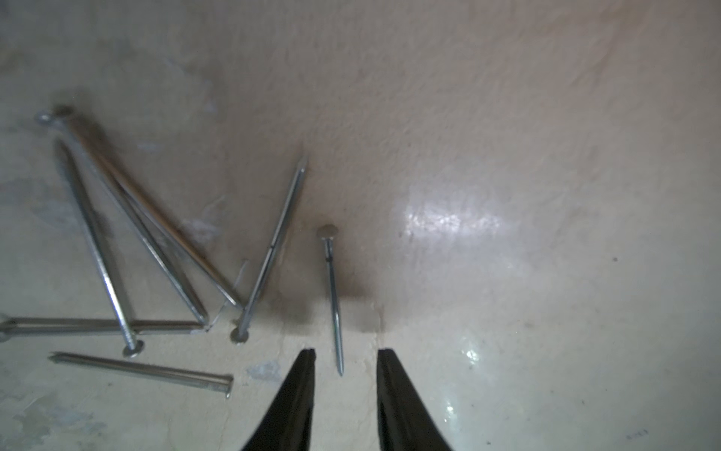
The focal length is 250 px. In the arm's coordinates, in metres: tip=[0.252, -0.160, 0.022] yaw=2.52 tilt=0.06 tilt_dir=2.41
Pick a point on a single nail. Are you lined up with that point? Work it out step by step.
Single nail: at (332, 297)
Going straight down, the gripper lands at: (349, 337)
Offset right in the image ≈ -0.007 m
Offset up in the image ≈ 0.021 m
Image right, in the arm's axes = (cos(yaw), sin(yaw)) = (cos(2.52), sin(2.52)) = (-0.813, 0.582)
Image up, in the arm's axes = (-sin(yaw), cos(yaw)) = (-0.582, -0.813)
Move = offset right × image right + offset up × image up = -0.007 × (-0.813, 0.582) + 0.021 × (-0.582, -0.813) = (-0.007, -0.021) m
New position = tip + move = (0.252, -0.160) + (-0.007, -0.021) = (0.245, -0.181) m
Length of the move = √((-0.007)² + (-0.021)²) = 0.022 m
Lined up (within 0.02 m)? 0.022 ≥ 0.02, so no
